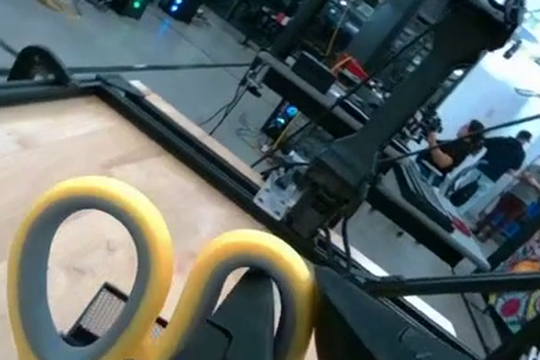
right shift needed to reach the yellow-handled scissors at pixel (x=248, y=248)?
Answer:
nope
For the yellow-handled scissors at pixel (x=248, y=248), give the up-or-down offset from the gripper's boresight in the wrist image. I need it in cm. Leave out the unit. Count up as positive.
Answer:
0.8
